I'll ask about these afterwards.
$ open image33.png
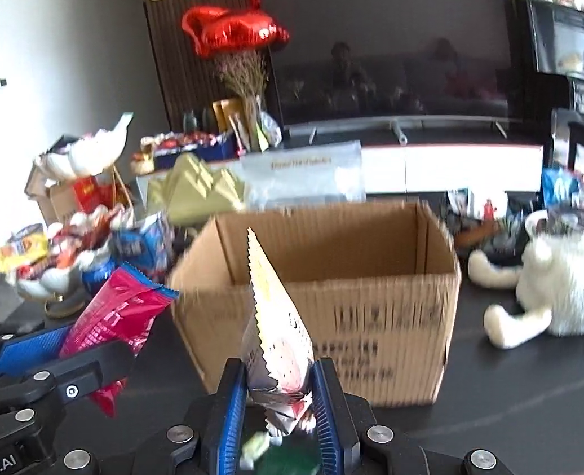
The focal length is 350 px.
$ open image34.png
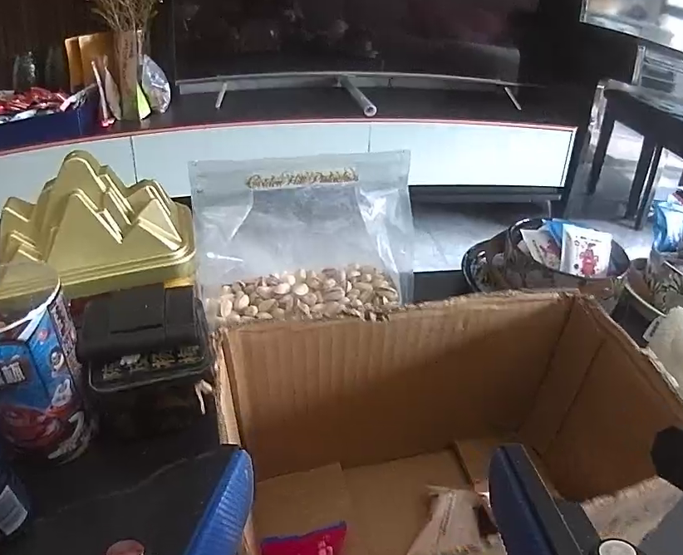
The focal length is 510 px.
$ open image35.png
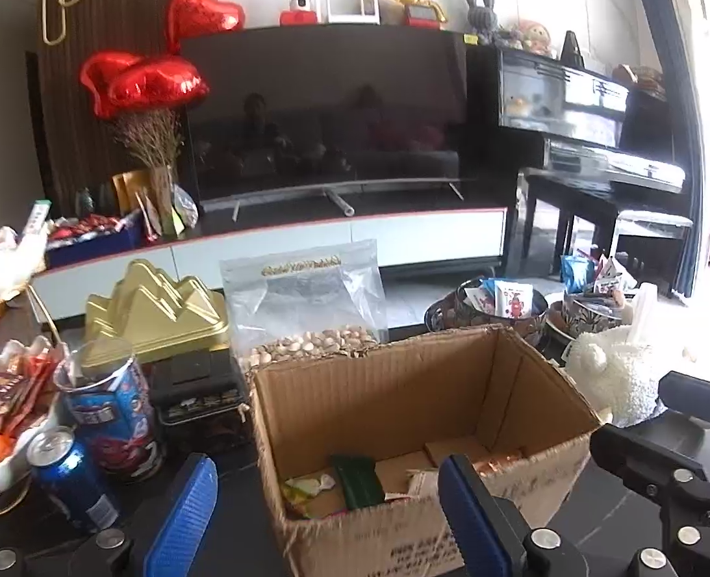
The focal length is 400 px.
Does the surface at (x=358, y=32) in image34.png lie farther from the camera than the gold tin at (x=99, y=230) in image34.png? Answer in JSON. {"result": true}
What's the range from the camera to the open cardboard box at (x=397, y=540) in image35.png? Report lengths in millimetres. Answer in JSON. {"result_mm": 209}
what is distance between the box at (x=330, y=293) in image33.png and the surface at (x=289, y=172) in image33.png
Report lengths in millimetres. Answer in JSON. {"result_mm": 364}
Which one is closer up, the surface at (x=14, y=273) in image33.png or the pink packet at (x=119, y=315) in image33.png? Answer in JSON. {"result": "pink packet at (x=119, y=315) in image33.png"}
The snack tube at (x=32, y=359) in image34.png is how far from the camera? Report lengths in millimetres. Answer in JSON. {"result_mm": 305}
